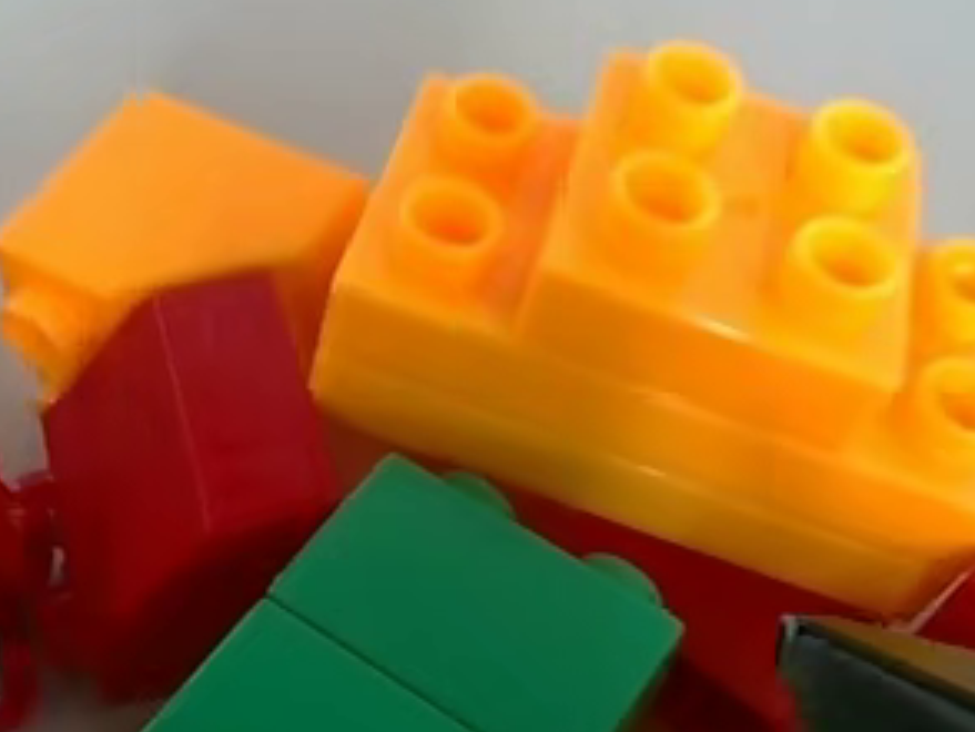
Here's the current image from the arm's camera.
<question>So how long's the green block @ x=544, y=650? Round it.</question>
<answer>0.03 metres</answer>
